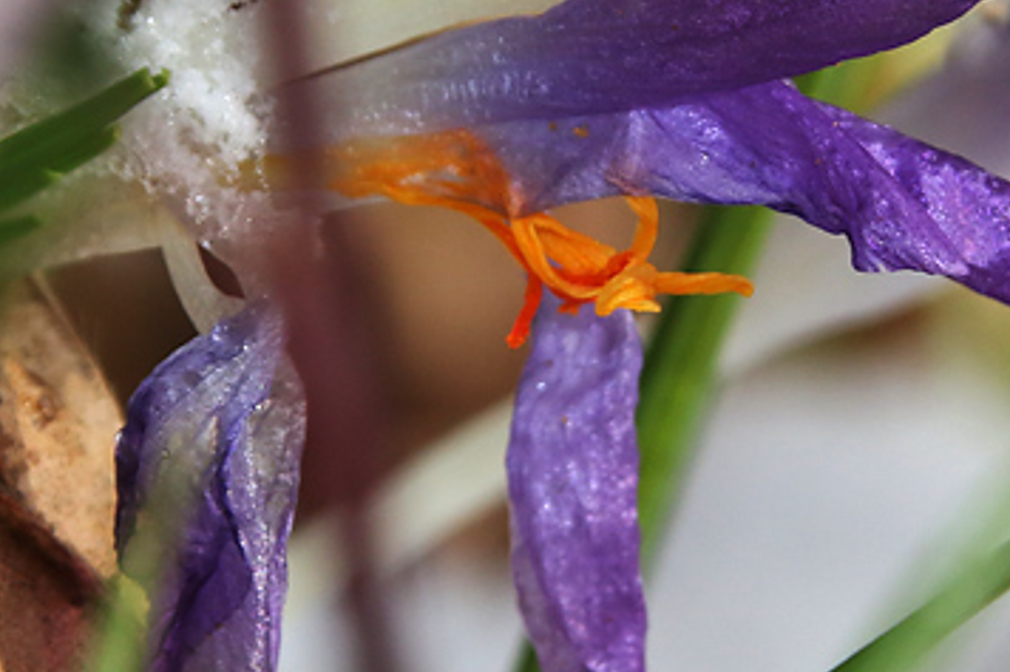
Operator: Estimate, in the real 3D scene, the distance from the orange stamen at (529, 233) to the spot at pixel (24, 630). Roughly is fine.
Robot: 21 millimeters
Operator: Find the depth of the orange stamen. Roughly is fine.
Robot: 87 millimeters
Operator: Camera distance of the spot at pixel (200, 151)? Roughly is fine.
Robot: 85 millimeters
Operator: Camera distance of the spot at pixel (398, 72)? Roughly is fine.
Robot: 84 millimeters
